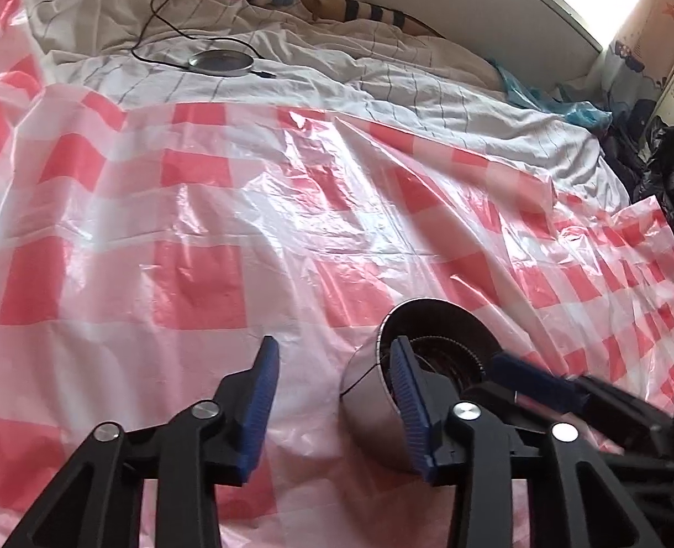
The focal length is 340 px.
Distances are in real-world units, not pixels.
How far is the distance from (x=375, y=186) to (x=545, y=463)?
0.300m

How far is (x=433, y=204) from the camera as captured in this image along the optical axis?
320 millimetres

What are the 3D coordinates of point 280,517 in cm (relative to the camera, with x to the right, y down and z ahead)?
(-2.8, 12.4, 14.0)

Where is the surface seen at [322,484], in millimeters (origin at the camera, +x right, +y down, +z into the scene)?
(-7, 112, 157)

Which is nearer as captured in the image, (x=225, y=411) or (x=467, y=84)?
(x=225, y=411)

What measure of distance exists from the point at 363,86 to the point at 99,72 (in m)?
0.447

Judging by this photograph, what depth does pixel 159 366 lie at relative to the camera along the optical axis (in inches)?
6.18

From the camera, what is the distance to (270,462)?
0.154m

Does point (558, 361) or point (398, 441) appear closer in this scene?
point (398, 441)

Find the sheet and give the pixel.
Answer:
(169, 232)

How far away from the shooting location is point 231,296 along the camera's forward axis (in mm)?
198

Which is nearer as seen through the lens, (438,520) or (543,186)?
(438,520)

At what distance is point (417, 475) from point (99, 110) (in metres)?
0.407

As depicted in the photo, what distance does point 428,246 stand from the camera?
30.9 cm

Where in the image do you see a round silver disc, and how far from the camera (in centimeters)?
(221, 62), 41.9 centimeters

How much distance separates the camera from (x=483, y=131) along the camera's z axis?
593 millimetres

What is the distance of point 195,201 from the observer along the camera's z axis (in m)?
0.220

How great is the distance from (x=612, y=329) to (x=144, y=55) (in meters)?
0.771

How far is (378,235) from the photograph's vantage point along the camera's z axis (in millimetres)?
292
